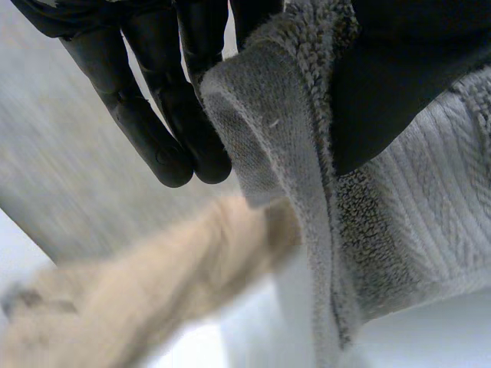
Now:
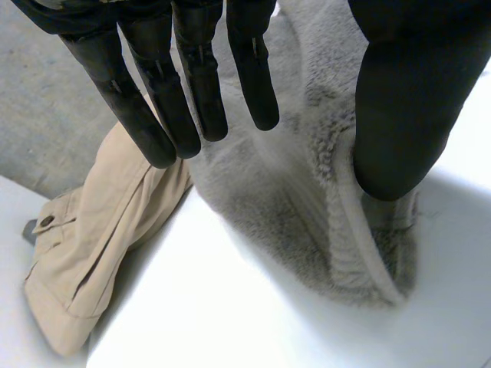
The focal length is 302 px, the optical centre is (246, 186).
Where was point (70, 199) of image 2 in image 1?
[63, 277]
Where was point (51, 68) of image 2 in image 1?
[101, 141]
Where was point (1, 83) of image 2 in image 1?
[52, 141]
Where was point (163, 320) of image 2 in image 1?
out of view
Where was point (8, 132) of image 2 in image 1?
[37, 182]
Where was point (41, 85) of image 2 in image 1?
[85, 152]
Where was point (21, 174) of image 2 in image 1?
[30, 221]
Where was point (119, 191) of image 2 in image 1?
[110, 327]
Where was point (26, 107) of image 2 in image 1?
[63, 166]
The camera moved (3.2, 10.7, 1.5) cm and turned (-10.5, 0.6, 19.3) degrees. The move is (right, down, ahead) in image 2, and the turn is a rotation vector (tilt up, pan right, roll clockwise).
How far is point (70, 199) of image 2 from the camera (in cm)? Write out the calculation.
In image 1: (63, 277)
Lens distortion: small
Without the rotation = (63, 277) rotated by (10.5, -0.6, -19.3) degrees = (98, 273)
Disparity in y = 273 − 199 = 74 px
Pixels from centre = 273 − 186 = 87 px
Depth = (focal length × move down − pixels from centre × move ahead) ÷ disparity = (302 × 10.7 − 87 × 1.5) ÷ 74 = (3231.4 − 130.5) ÷ 74 = 3100.9 ÷ 74 = 41.9 cm
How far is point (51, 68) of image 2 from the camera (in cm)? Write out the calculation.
In image 1: (101, 141)
Lens distortion: small
Without the rotation = (101, 141) rotated by (10.5, -0.6, -19.3) degrees = (76, 137)
Disparity in y = 137 − 68 = 69 px
Pixels from centre = 137 − 186 = -49 px
Depth = (focal length × move down − pixels from centre × move ahead) ÷ disparity = (302 × 10.7 − (-49) × 1.5) ÷ 69 = (3231.4 − (-73.5)) ÷ 69 = 3304.9 ÷ 69 = 47.9 cm
